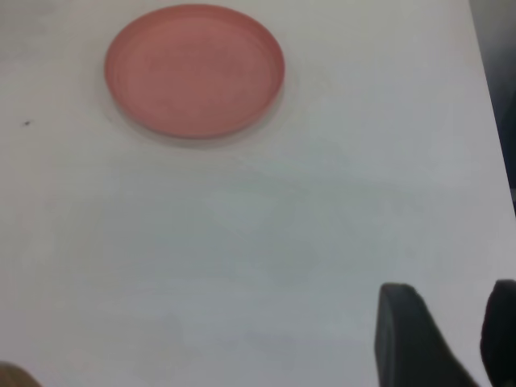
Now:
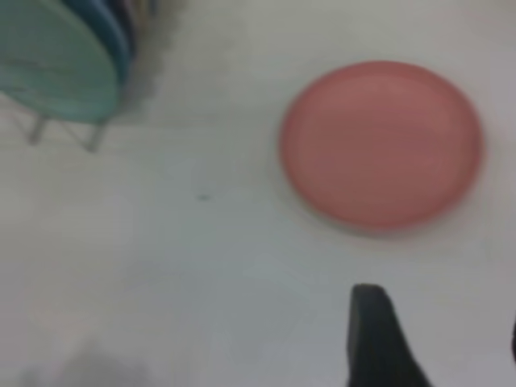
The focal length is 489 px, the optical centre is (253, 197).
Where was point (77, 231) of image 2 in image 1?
out of view
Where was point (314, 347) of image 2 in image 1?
[145, 239]
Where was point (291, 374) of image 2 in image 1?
[123, 263]
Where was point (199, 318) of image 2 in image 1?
[27, 228]
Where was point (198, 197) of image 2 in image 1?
[23, 121]
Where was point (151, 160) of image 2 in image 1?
out of view
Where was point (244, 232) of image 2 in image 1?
[73, 150]
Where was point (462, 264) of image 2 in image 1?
[267, 163]
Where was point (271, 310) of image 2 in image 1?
[102, 213]
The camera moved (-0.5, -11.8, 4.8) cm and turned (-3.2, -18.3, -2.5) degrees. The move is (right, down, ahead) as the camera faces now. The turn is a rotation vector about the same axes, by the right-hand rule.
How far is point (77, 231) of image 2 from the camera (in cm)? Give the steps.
Match in image 1: out of view, so can't triangulate
Estimated depth: about 53.3 cm
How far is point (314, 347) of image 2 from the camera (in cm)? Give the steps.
Match in image 1: (145, 239)
Lens distortion: small
Without the rotation = (145, 239) rotated by (3.2, 18.3, 2.5) degrees = (302, 210)
Parallax in y = 210 - 347 = -137 px
Pixels from centre = 210 - 197 = 13 px
Depth = (focal length * move down - pixels from centre * move ahead) / parallax = (489 * (-11.8) - 13 * 4.8) / (-137) = (-5770.2 - 62.4) / (-137) = -5832.6 / (-137) = 42.6 cm
